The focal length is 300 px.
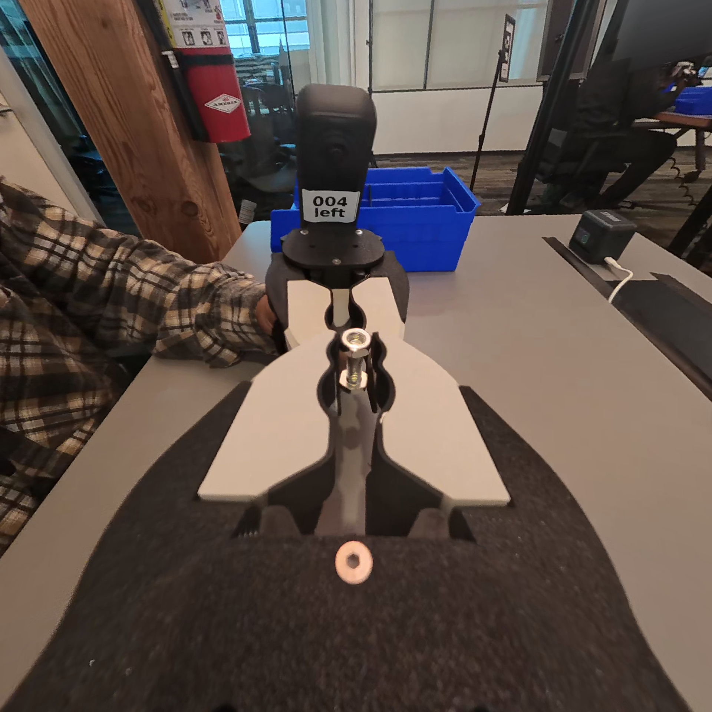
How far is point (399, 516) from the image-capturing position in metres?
0.22

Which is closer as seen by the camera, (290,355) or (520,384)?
(290,355)

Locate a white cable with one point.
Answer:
(628, 277)

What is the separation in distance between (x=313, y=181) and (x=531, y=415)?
0.876ft

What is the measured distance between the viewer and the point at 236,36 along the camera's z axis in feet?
11.28

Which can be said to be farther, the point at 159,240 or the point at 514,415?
the point at 159,240

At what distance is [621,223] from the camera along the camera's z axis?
441 mm

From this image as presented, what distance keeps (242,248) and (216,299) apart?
0.30 metres

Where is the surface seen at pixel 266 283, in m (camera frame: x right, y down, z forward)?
(-0.057, -0.046, 0.189)

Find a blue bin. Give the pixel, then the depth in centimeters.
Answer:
[416,231], 41.9 centimeters

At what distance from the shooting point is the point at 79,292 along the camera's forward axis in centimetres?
33.0

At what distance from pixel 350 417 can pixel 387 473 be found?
0.21m

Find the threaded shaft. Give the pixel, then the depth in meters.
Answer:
(352, 368), 0.142 meters

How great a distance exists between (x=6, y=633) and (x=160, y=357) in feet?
0.78

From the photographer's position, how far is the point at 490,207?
2.84 metres

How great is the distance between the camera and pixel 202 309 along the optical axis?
0.981ft

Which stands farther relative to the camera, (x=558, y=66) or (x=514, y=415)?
(x=558, y=66)

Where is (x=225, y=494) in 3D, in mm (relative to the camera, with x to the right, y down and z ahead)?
(-28, 29, 63)

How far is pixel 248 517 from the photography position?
0.06 meters

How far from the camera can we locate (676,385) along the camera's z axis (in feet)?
0.98
